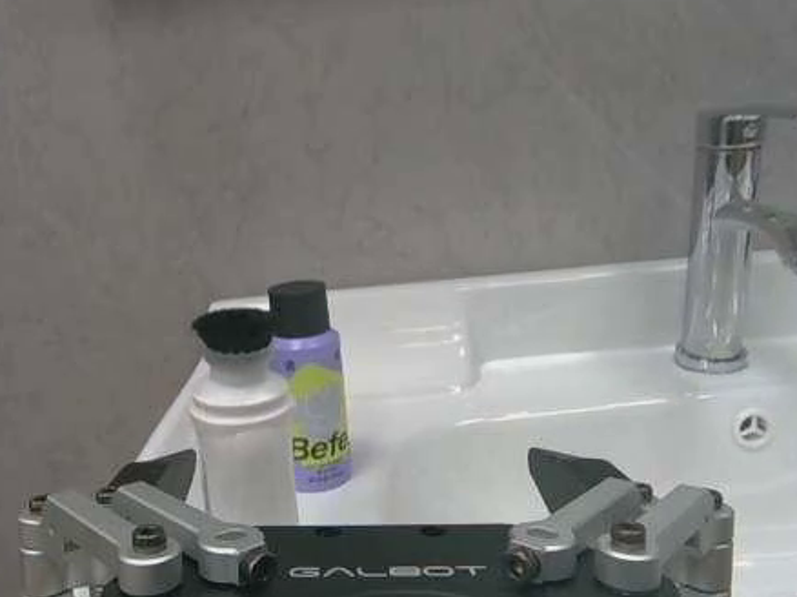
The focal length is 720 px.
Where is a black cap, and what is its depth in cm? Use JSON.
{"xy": [233, 332], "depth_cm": 26.5}
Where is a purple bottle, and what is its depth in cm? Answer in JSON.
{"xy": [310, 388], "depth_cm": 41.1}
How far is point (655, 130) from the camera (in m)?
0.579
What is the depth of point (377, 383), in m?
0.557
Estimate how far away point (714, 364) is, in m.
0.541
